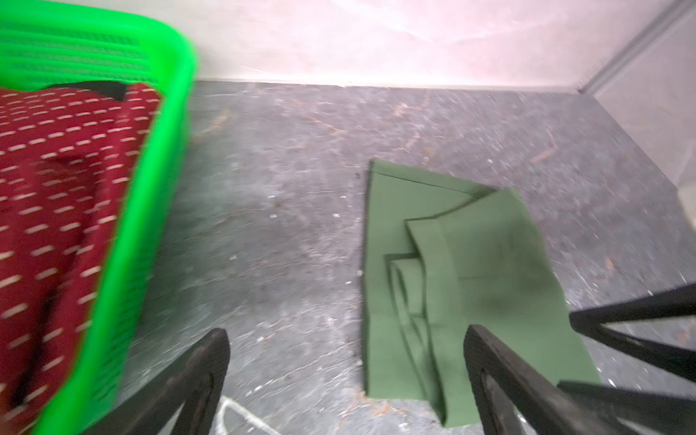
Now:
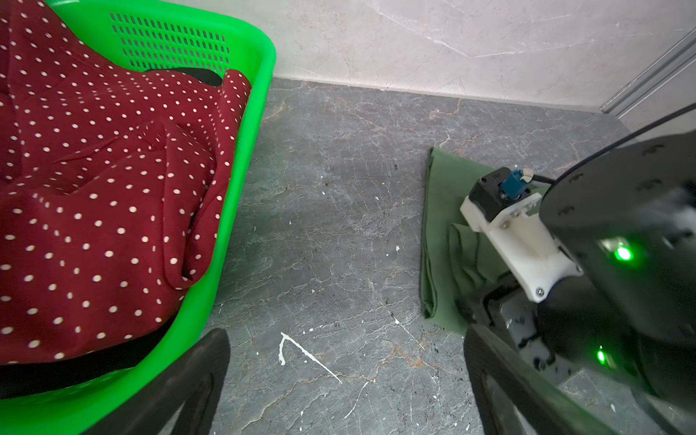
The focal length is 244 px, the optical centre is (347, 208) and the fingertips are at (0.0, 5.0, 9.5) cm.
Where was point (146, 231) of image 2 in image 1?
out of view
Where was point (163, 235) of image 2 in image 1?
out of view
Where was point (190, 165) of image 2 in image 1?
[48, 230]
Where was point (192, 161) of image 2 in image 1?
[53, 223]
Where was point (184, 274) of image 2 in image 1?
[19, 403]
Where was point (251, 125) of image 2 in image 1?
[155, 155]
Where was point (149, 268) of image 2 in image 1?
out of view
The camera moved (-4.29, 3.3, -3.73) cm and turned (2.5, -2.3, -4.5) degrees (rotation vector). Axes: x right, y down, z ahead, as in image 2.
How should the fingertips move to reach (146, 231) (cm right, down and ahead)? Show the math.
In image 1: out of view, so can't triangulate
Estimated depth ~ 14.4 cm
Right of the camera = (x - centre x) * depth / focal length = (146 - 347) * 14.4 / 244 = -11.9 cm
Down from the camera = (y - centre y) * depth / focal length = (231 - 208) * 14.4 / 244 = 1.4 cm
From the fingertips = (right, down, depth) - fingertips = (-11.9, 1.4, 14.4) - (0.0, 5.0, 9.5) = (-11.9, -3.6, 4.9) cm
Is that point where the fingertips would close? no
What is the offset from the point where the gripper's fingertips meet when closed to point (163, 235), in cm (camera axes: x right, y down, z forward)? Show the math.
In image 1: out of view, so can't triangulate
Estimated depth ~ 13.9 cm
Right of the camera = (x - centre x) * depth / focal length = (163 - 347) * 13.9 / 244 = -10.5 cm
Down from the camera = (y - centre y) * depth / focal length = (235 - 208) * 13.9 / 244 = 1.5 cm
From the fingertips = (right, down, depth) - fingertips = (-10.5, 1.5, 13.9) - (0.0, 5.0, 9.5) = (-10.5, -3.5, 4.4) cm
Is that point where the fingertips would close? no
